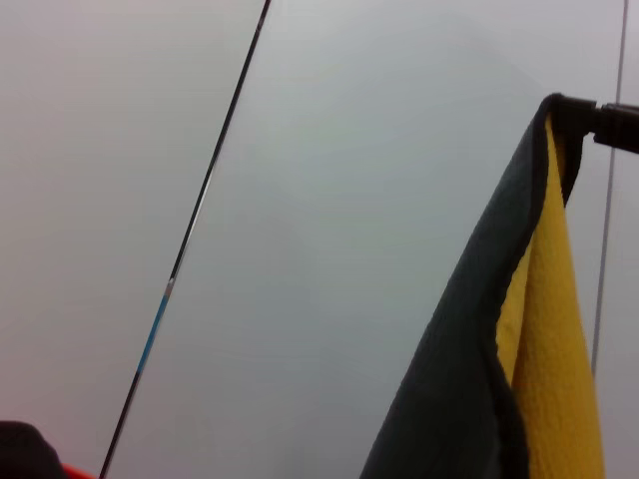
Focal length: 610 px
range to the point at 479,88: 627 millimeters
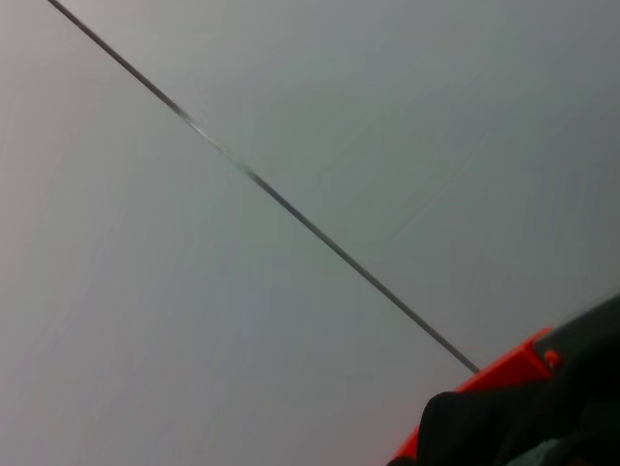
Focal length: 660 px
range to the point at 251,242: 525 millimeters
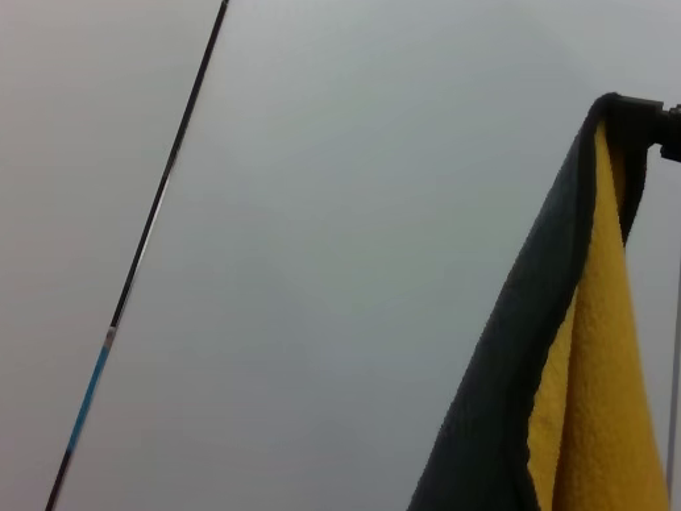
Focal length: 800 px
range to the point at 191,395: 496 millimeters
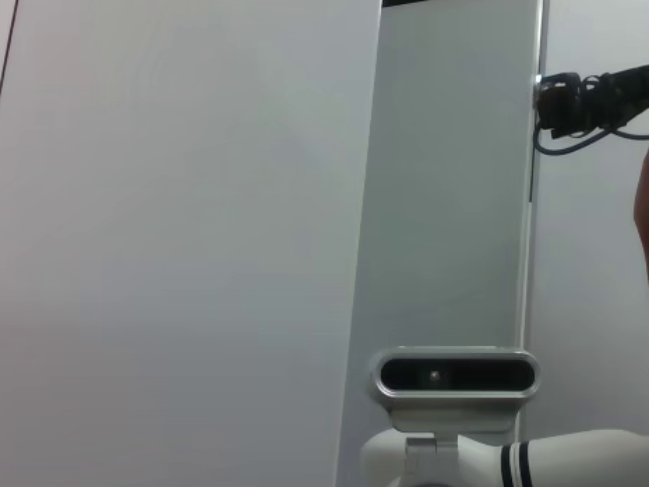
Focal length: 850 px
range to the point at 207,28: 927 millimeters
